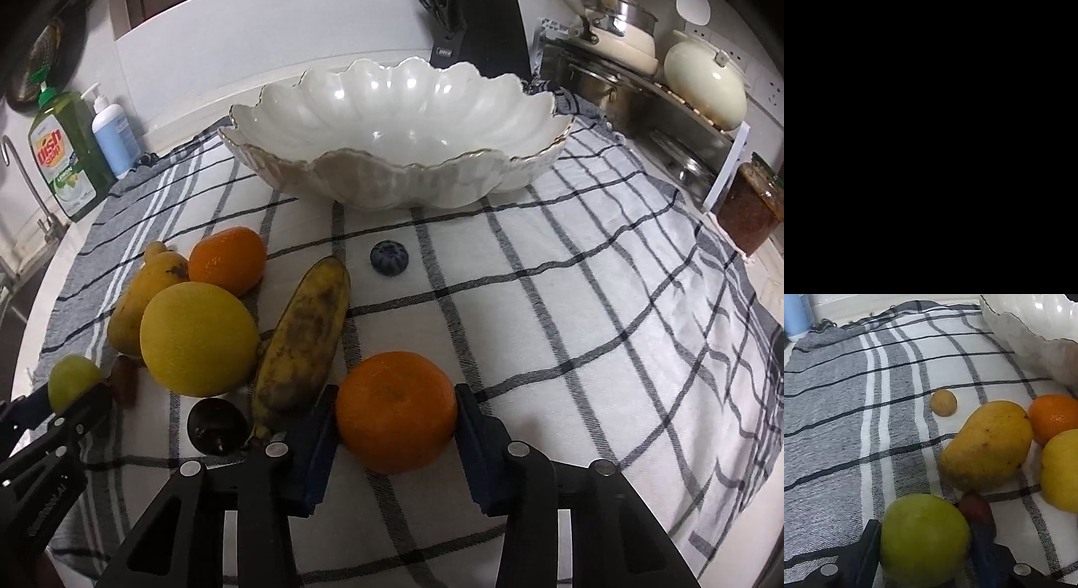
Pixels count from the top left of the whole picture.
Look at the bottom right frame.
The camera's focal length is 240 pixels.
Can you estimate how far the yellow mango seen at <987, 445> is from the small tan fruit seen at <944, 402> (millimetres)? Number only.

67

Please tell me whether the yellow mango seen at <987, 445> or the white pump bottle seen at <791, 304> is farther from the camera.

white pump bottle

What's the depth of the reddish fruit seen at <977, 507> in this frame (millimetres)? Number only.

134

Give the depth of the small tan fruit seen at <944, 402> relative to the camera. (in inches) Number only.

7.4

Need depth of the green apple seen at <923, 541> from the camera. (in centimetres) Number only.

9.6

